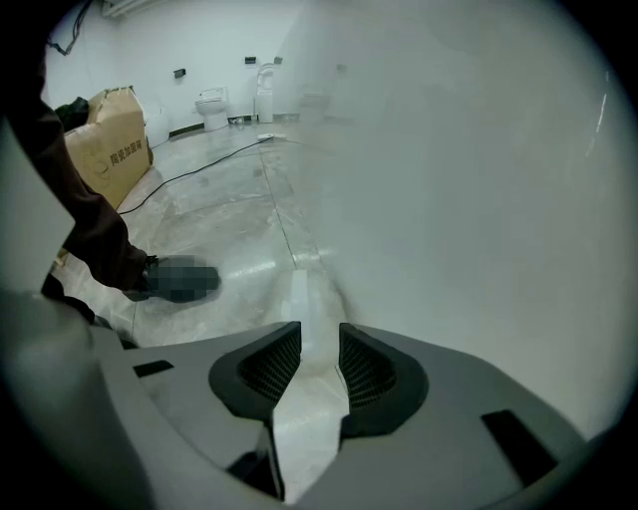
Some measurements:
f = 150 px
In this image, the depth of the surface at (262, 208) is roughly 45.4 centimetres.
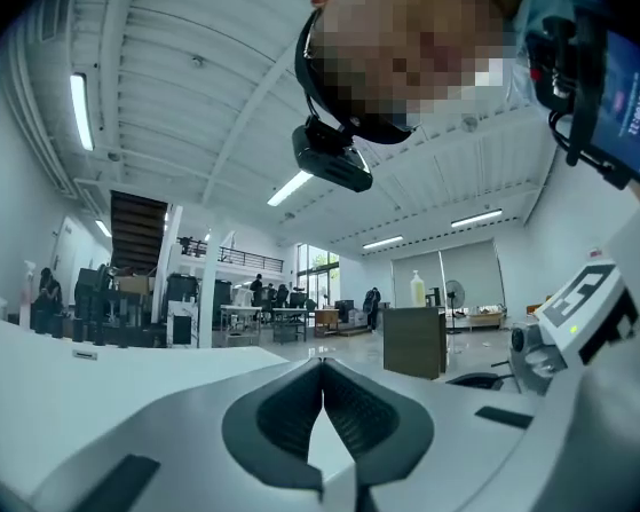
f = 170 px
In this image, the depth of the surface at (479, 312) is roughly 364.0 centimetres.
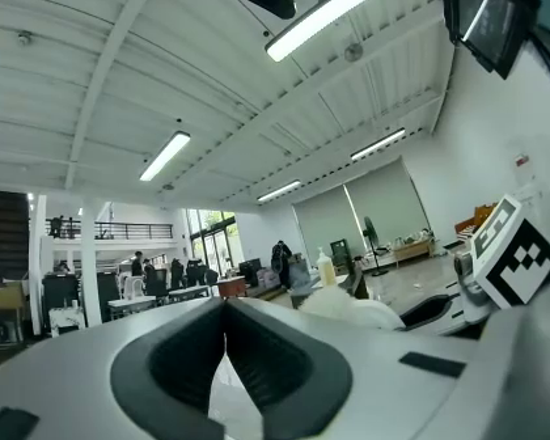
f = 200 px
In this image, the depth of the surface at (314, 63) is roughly 189.6 centimetres.
